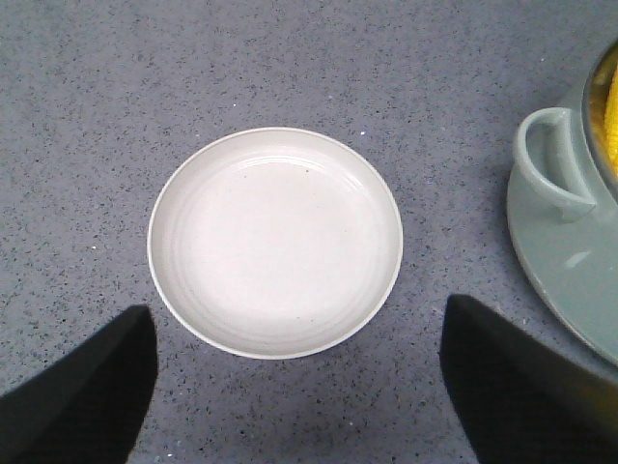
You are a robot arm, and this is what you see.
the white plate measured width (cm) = 19.0
